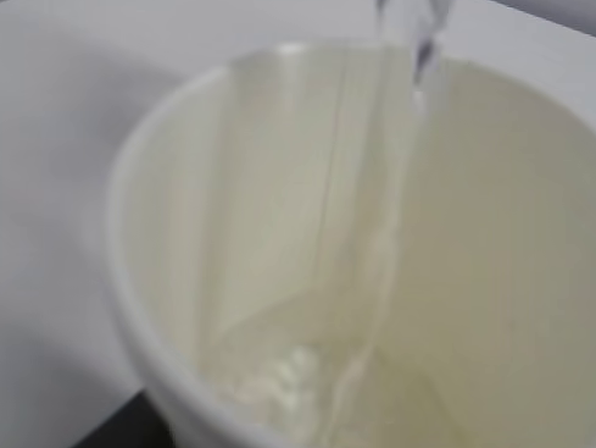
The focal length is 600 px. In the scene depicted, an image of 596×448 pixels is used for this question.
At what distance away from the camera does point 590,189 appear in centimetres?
8.9

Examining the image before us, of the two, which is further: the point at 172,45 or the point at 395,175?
the point at 172,45

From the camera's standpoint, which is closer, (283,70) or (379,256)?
(283,70)

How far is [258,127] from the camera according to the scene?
0.343 feet

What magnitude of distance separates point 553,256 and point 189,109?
0.063 m

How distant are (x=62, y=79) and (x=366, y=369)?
0.288m

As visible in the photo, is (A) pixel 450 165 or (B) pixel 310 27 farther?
(B) pixel 310 27

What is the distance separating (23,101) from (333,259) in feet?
0.867

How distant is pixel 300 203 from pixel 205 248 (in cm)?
2.3

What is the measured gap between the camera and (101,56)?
38.8 centimetres

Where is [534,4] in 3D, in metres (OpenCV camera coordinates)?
(0.242, -0.224, 0.606)

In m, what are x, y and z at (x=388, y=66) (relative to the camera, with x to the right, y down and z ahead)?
(0.016, -0.028, 0.106)

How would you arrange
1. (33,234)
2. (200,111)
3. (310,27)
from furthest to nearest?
1. (310,27)
2. (33,234)
3. (200,111)

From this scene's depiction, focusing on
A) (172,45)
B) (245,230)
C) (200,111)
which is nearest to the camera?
(200,111)

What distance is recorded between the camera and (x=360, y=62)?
105mm

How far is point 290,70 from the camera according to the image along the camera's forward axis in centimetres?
10.2

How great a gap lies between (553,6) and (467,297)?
0.575 meters

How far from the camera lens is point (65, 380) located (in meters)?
0.210

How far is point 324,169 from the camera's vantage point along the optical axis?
0.386 feet

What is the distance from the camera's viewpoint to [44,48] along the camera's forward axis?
1.262 feet

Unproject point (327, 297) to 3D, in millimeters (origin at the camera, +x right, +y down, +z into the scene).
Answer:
(7, 18, 144)

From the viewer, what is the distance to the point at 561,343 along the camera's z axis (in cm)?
9.4
